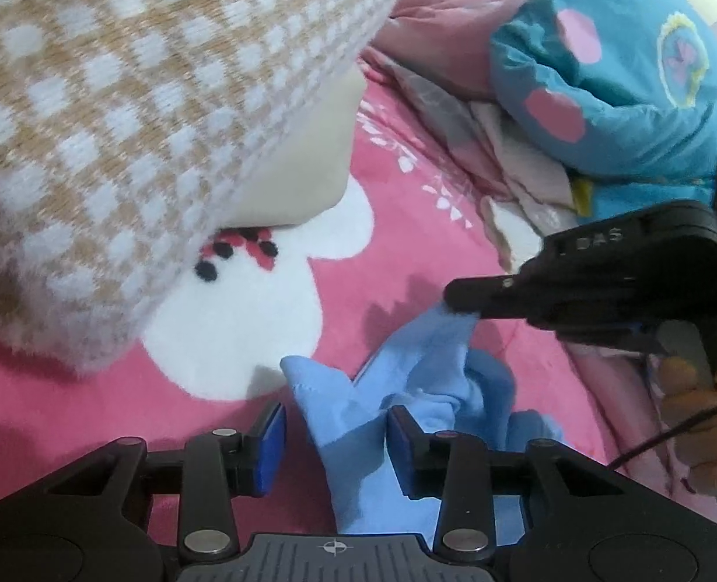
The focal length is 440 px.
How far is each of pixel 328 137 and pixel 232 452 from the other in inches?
6.10

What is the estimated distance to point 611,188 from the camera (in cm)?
33.8

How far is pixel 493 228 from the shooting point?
37.6 cm

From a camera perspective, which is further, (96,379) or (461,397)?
(461,397)

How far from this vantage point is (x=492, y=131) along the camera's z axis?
39.5 centimetres

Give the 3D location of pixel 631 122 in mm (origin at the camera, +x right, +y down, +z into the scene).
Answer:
(223, -139, 281)

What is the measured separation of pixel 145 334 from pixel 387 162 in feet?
0.745

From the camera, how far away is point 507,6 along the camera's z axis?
332mm

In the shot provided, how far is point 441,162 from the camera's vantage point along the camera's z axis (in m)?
0.386

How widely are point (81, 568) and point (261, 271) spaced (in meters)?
0.163

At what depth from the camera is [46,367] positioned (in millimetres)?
113

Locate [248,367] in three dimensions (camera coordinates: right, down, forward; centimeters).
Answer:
(-4.4, 3.1, 16.9)

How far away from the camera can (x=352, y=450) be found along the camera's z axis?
134 mm

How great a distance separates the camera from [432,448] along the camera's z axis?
0.318 ft

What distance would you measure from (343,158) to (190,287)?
10.3cm

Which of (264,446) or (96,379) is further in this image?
(96,379)

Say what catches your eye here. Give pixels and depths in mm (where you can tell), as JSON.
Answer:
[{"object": "pink bedsheet", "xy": [14, 396], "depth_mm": 102}, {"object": "thin black cable", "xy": [684, 427]}, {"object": "light blue garment", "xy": [382, 396]}]

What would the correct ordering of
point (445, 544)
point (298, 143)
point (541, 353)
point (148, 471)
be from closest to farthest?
point (445, 544) → point (148, 471) → point (298, 143) → point (541, 353)
